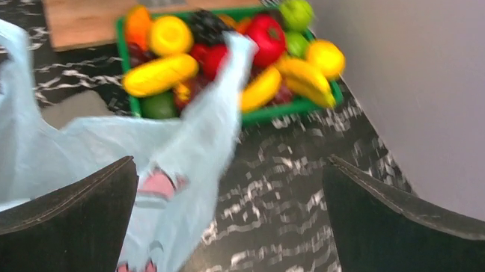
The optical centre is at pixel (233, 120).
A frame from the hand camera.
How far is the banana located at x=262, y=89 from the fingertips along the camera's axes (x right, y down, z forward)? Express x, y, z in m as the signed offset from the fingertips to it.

(0.050, -0.071, 0.391)

